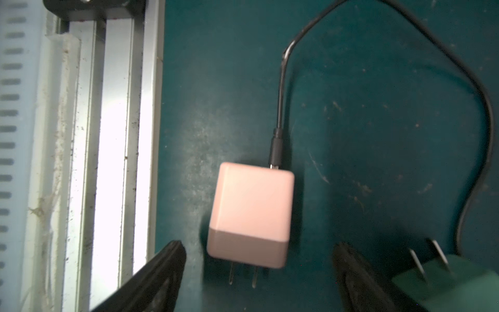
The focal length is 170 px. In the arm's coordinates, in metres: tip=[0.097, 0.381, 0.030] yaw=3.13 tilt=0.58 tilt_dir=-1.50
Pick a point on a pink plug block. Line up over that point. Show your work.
Pink plug block: at (251, 213)
Going straight down, the gripper lands at: (263, 254)
Error right in the picture ≈ -0.005 m
Error up in the picture ≈ 0.022 m
Picture right, in the arm's axes = (cos(yaw), sin(yaw)) = (cos(3.13), sin(3.13)) = (-1.000, 0.012)
Picture up, in the arm's axes = (-sin(yaw), cos(yaw)) = (-0.012, -1.000)
Move = error right × picture right + error up × picture up = -0.005 × (-1.000, 0.012) + 0.022 × (-0.012, -1.000) = (0.005, -0.022) m
Target = tip + move = (0.097, 0.381) + (0.005, -0.022) = (0.102, 0.359) m
Length of the move = √(0.005² + (-0.022)²) = 0.023 m
Lined up already (within 0.02 m)? 0.023 ≥ 0.02, so no
